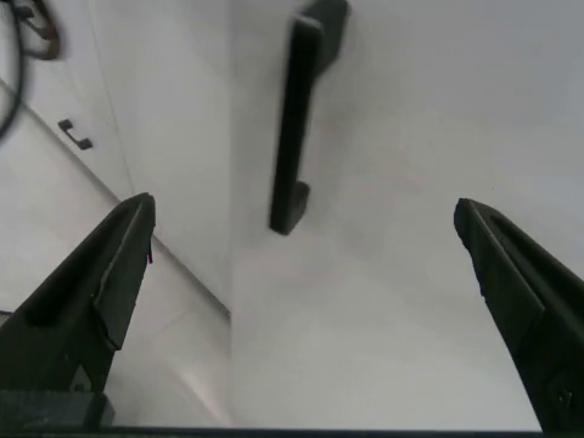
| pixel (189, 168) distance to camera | 52.4 cm |
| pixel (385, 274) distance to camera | 36.2 cm |
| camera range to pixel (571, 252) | 24.0 cm |
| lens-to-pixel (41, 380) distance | 6.3 cm |
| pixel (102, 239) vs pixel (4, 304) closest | Pixel (102, 239) |
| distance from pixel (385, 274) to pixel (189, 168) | 29.7 cm |
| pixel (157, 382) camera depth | 70.3 cm |
